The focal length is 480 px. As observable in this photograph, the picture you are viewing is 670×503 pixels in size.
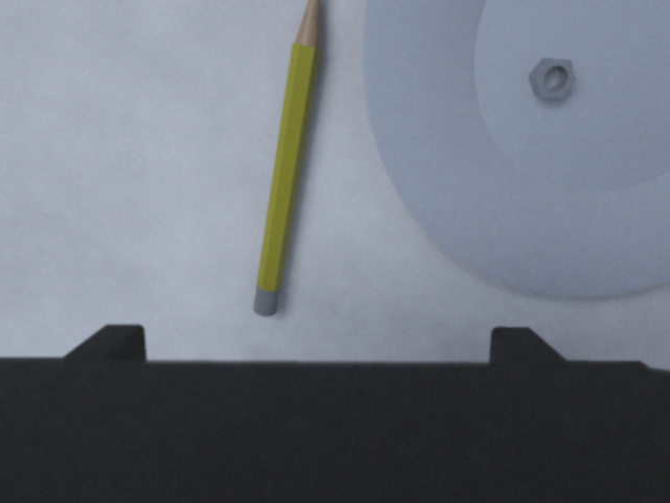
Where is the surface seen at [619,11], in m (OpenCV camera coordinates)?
(0.099, -0.084, 0.168)

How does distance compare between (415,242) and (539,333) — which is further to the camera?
(539,333)

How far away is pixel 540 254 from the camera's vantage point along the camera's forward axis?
0.196m

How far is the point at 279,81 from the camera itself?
17.8cm

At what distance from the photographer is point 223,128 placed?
0.605 feet

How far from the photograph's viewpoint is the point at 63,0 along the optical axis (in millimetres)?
165

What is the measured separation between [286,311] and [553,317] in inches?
4.87

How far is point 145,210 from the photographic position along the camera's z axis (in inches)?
7.74

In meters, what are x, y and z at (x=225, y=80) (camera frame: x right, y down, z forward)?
(-0.040, -0.063, 0.177)

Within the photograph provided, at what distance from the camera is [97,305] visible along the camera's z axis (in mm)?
214

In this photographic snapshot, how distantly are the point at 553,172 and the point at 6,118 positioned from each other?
210mm

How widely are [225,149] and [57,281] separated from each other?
0.096 metres

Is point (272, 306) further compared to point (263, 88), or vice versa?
point (272, 306)

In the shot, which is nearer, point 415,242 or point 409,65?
point 409,65

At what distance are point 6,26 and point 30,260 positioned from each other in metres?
0.091

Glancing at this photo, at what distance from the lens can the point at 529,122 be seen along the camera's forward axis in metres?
0.183

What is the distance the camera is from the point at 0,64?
0.173 m
